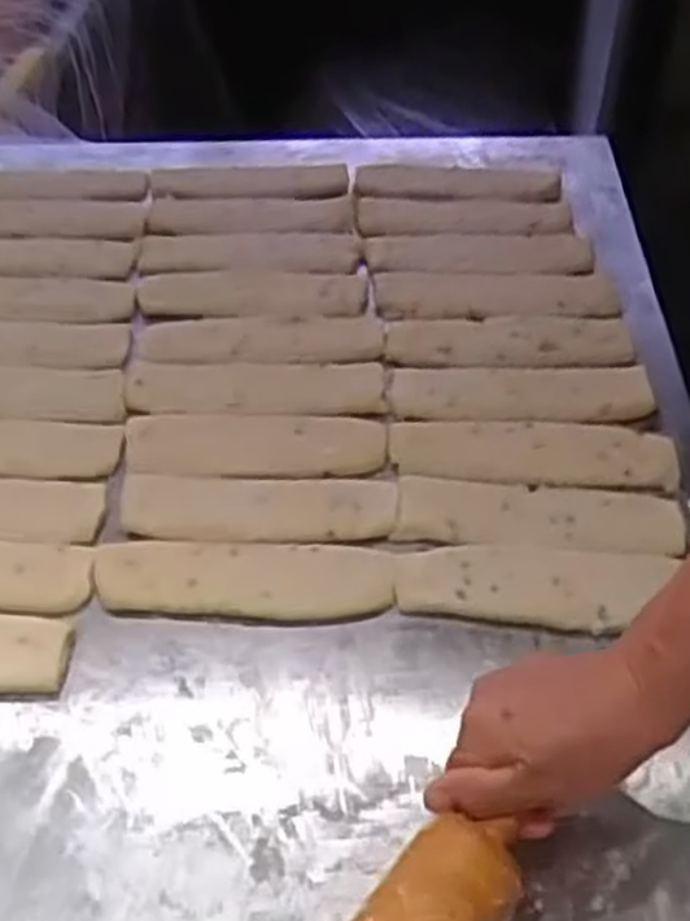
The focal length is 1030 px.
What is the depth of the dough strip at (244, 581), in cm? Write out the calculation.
Endpoints: (94, 579), (394, 586)
Physical size ≈ 19.7 cm
Apparent size = √((394 - 94)² + (586 - 579)²) = 300 px
Depth = focal length · physical size / apparent size = 1030 · 19.7 / 300 = 67.6 cm
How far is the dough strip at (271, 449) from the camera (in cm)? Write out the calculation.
Endpoints: (125, 444), (387, 449)
Physical size ≈ 19.4 cm
Apparent size = √((387 - 125)² + (449 - 444)²) = 262 px
Depth = focal length · physical size / apparent size = 1030 · 19.4 / 262 = 76.3 cm
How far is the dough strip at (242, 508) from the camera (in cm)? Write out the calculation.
Endpoints: (119, 506), (396, 513)
Physical size ≈ 19.4 cm
Apparent size = √((396 - 119)² + (513 - 506)²) = 277 px
Depth = focal length · physical size / apparent size = 1030 · 19.4 / 277 = 72.1 cm
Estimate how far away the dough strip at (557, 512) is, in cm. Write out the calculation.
Endpoints: (397, 508), (685, 526)
Physical size ≈ 19.5 cm
Apparent size = √((685 - 397)² + (526 - 508)²) = 289 px
Depth = focal length · physical size / apparent size = 1030 · 19.5 / 289 = 69.5 cm
